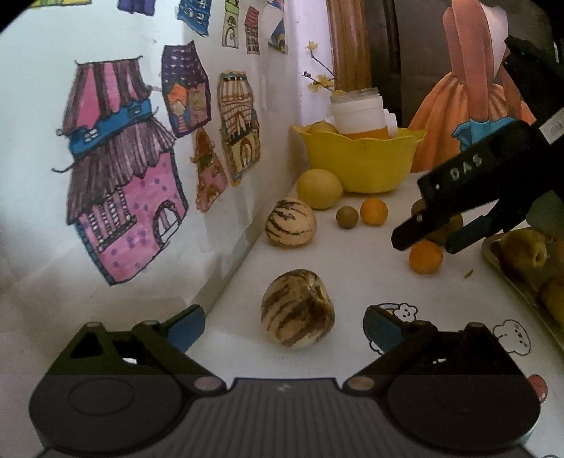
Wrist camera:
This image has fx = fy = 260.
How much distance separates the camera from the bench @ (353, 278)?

22.6 cm

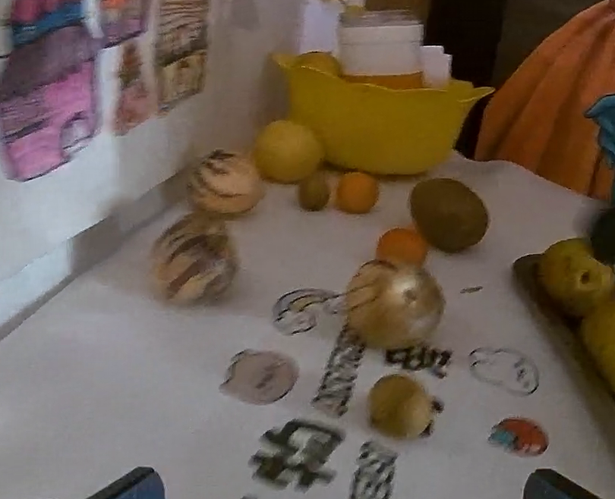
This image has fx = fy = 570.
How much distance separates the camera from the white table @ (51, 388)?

23.1 cm

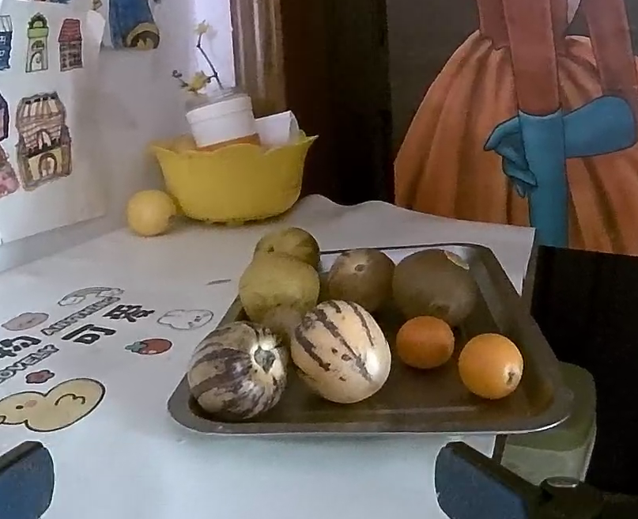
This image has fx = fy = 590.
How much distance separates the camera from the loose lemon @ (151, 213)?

66.5 cm

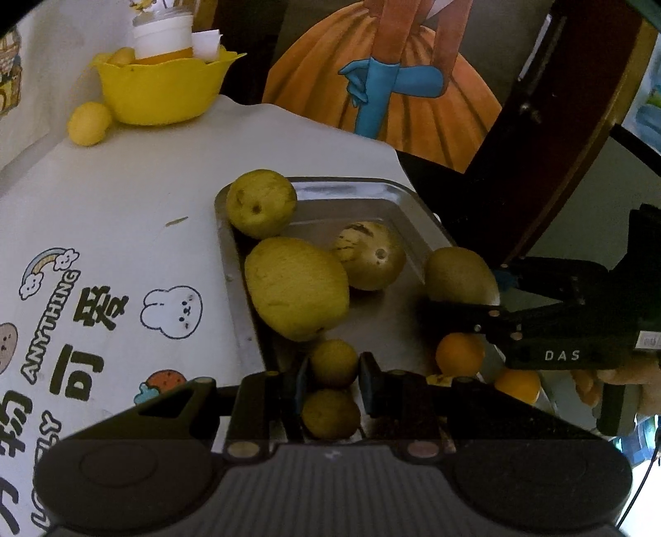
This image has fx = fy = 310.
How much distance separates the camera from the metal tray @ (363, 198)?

30.2 cm

